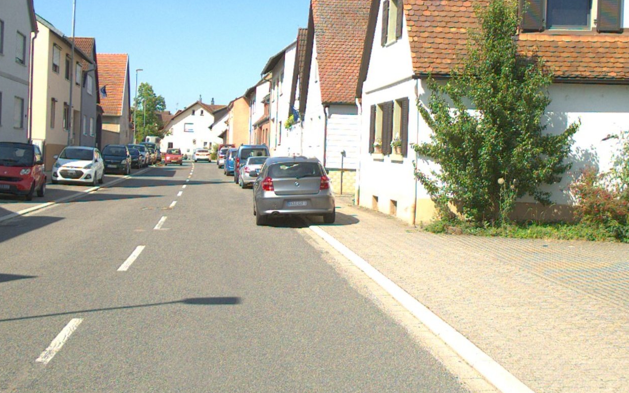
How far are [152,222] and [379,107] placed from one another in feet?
25.2

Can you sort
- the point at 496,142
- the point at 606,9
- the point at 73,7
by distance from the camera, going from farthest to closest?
the point at 73,7 > the point at 606,9 > the point at 496,142

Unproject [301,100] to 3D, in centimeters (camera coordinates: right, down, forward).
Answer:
(-59, -426, 3770)

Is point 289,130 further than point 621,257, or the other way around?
point 289,130

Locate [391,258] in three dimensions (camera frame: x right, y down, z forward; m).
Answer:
(1.08, 0.83, 11.49)

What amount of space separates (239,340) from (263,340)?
197 mm

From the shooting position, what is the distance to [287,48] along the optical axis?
48719 mm

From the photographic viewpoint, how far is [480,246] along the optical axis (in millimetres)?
13066

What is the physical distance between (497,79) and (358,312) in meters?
9.54

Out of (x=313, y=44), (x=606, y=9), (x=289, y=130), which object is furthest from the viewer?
(x=289, y=130)

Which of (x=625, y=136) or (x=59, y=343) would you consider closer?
(x=59, y=343)

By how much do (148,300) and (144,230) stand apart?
7424mm

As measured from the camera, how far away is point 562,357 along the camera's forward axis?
6027 millimetres

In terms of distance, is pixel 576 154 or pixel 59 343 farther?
pixel 576 154

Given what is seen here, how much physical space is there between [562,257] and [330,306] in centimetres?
522

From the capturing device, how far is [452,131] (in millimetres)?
16512

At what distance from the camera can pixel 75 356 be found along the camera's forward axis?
607 cm

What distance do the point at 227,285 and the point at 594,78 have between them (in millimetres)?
10751

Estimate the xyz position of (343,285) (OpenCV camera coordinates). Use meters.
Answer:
(0.32, 0.96, 9.24)

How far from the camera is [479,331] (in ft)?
22.3

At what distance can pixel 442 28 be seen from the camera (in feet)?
59.3

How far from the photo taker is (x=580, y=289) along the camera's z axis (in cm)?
888

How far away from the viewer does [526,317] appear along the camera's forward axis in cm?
754
